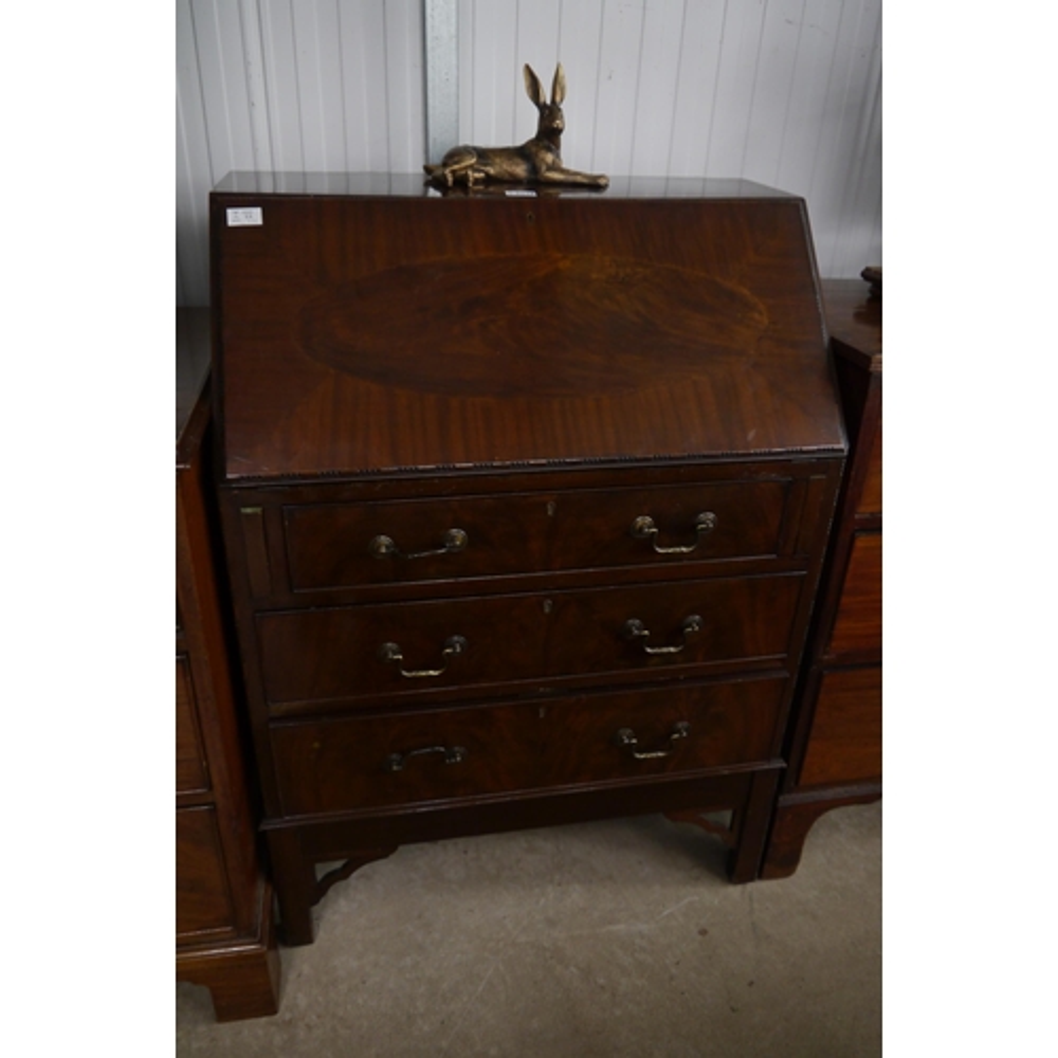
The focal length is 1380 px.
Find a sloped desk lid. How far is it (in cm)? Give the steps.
Position in the image: (508, 326)
Edge pixels: (216, 320), (819, 326)
Size in the image = sqrt((819 - 216)^2 + (326 - 320)^2) = 603 px
Physical size: about 75.0 cm
Depth = focal length * physical size / size in the image = 1380 * 75.0 / 603 = 171.6 cm
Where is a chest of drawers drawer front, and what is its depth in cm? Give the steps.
Position in the image: (523, 637)
Edge pixels: (265, 663), (794, 612)
Size in the image = sqrt((794 - 265)^2 + (663 - 612)^2) = 531 px
Physical size: about 69.3 cm
Depth = focal length * physical size / size in the image = 1380 * 69.3 / 531 = 180.1 cm
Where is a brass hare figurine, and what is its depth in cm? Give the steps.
Position in the image: (525, 155)
Edge pixels: (432, 178), (563, 128)
Size in the image = sqrt((563 - 432)^2 + (178 - 128)^2) = 140 px
Physical size: about 18.7 cm
Depth = focal length * physical size / size in the image = 1380 * 18.7 / 140 = 184.3 cm
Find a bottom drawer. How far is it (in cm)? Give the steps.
Position in the image: (525, 743)
Edge pixels: (276, 769), (779, 714)
Size in the image = sqrt((779 - 276)^2 + (769 - 714)^2) = 506 px
Physical size: about 69.4 cm
Depth = focal length * physical size / size in the image = 1380 * 69.4 / 506 = 189.3 cm
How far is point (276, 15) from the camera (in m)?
1.950
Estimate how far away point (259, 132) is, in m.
2.018
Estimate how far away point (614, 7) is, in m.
2.035
